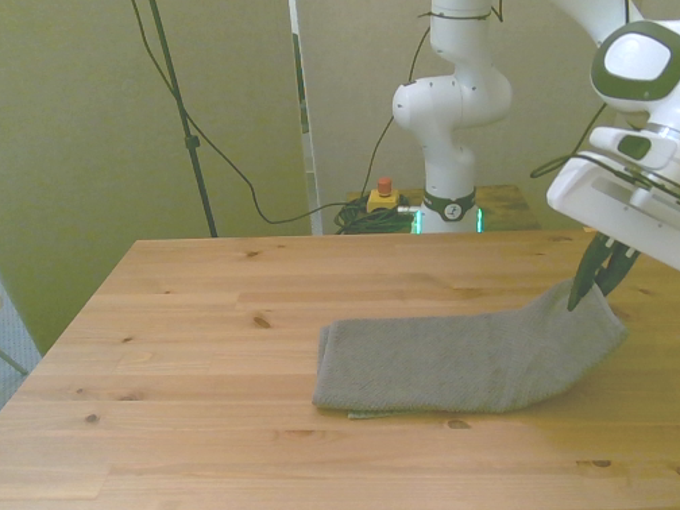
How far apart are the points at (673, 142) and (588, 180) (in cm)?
8.6
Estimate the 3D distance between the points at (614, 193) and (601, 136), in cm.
6.5
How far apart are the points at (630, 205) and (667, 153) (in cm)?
6.6
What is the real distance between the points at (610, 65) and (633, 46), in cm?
2.7
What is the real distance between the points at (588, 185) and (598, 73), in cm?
13.0
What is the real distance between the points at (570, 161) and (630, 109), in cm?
10.8
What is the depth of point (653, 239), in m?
0.591
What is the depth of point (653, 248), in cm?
59.5
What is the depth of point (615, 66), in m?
0.576
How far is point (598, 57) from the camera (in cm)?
59.5
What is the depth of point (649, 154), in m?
0.546
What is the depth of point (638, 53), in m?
0.559
